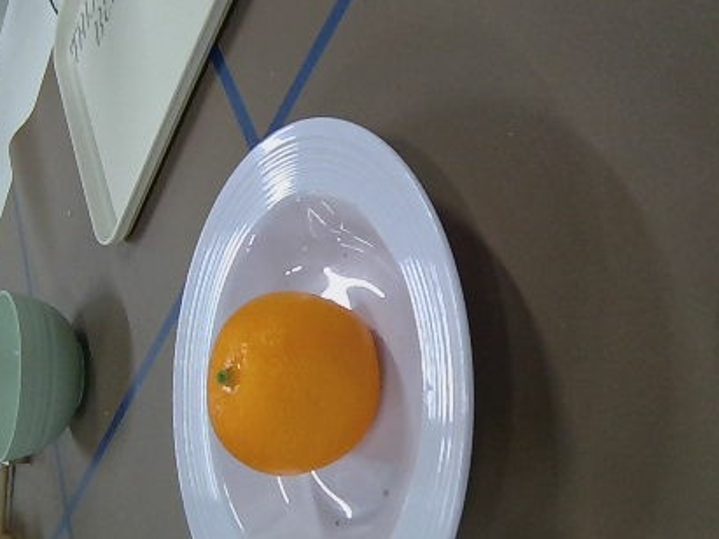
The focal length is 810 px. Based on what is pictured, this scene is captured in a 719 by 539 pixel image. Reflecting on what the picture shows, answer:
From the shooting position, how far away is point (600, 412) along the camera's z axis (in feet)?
0.804

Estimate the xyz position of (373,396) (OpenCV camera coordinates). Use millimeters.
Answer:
(6, 50, 315)

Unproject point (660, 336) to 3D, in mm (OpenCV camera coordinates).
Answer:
(87, 20, 231)

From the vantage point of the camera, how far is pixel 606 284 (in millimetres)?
248

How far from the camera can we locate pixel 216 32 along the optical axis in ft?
1.578

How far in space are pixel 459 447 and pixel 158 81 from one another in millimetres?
400

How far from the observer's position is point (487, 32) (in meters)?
0.299

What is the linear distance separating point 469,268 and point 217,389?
11.0 centimetres

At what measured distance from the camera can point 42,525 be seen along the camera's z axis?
0.731 metres

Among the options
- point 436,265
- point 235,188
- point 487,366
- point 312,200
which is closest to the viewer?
point 436,265

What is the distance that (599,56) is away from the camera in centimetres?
25.6

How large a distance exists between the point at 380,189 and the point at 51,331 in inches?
16.67

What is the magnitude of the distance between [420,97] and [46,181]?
0.554m

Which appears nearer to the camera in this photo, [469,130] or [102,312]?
[469,130]

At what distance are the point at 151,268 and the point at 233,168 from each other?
5.10 inches

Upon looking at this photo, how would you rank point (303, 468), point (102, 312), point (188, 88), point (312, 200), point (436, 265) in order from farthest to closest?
point (102, 312), point (188, 88), point (312, 200), point (303, 468), point (436, 265)

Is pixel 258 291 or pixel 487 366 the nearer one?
pixel 487 366

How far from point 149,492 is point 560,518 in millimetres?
354

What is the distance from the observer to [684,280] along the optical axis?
225 mm

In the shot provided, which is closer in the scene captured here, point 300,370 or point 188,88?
point 300,370

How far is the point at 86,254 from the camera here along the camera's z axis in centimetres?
67.0

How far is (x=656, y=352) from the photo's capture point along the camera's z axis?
0.757 ft

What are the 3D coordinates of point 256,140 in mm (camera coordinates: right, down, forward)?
(-56, -70, 443)
